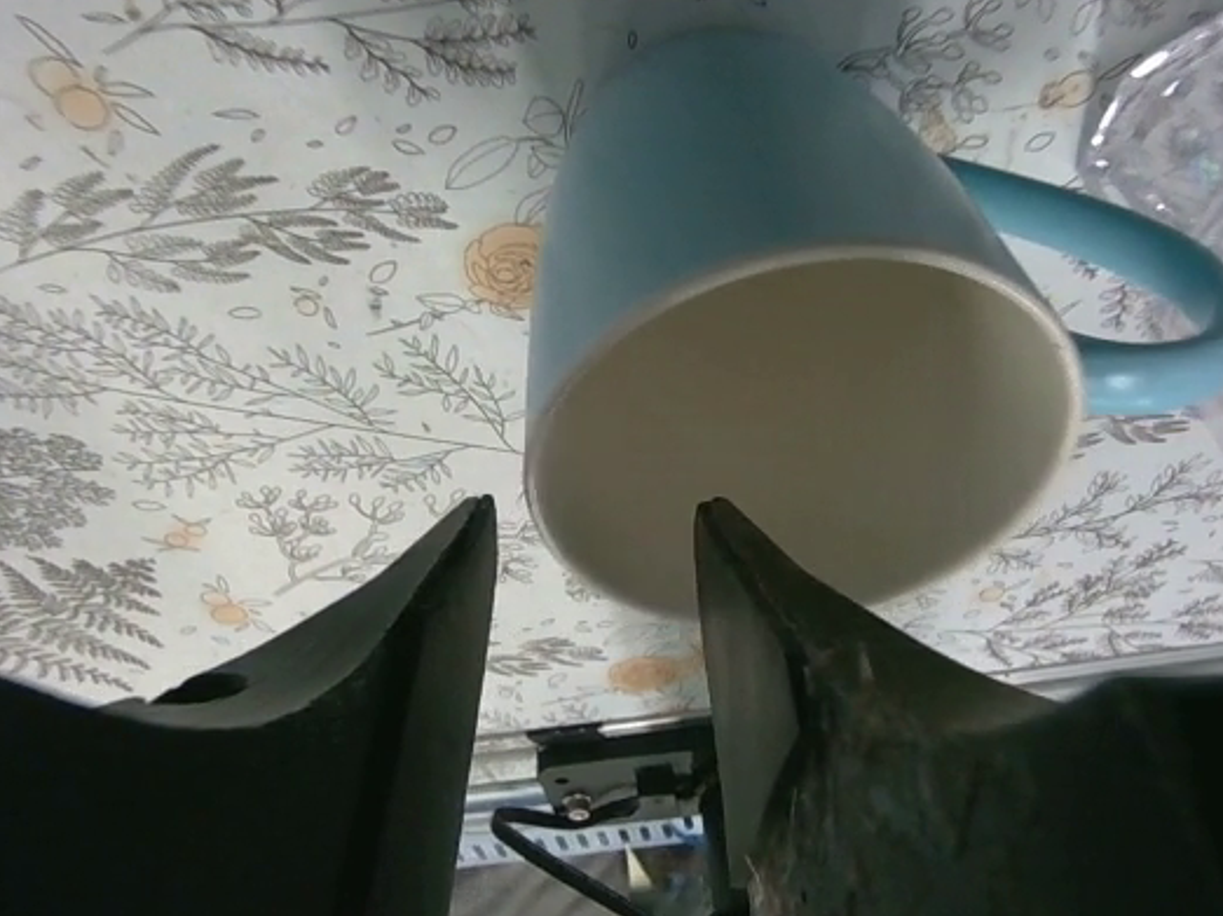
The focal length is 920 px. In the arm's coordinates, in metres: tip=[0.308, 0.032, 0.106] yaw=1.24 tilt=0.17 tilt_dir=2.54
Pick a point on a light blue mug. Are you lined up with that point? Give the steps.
Light blue mug: at (790, 324)
Spot straight below the gripper: (594, 502)
Gap right in the image ≈ 0.041 m
Gap up in the image ≈ 0.001 m
Image right, in the arm's axes = (cos(yaw), sin(yaw)) = (cos(1.24), sin(1.24)) = (0.325, 0.946)
Image up, in the arm's axes = (-sin(yaw), cos(yaw)) = (-0.946, 0.325)
Move = gap right · image right + gap up · image up = 0.041 · (0.325, 0.946) + 0.001 · (-0.946, 0.325) = (0.012, 0.039) m
Goal = tip + move = (0.308, 0.032) + (0.012, 0.039) = (0.320, 0.071) m
Distance to move = √(0.012² + 0.039²) = 0.041 m
Lined up (within 0.02 m)? 0.041 ≥ 0.02, so no
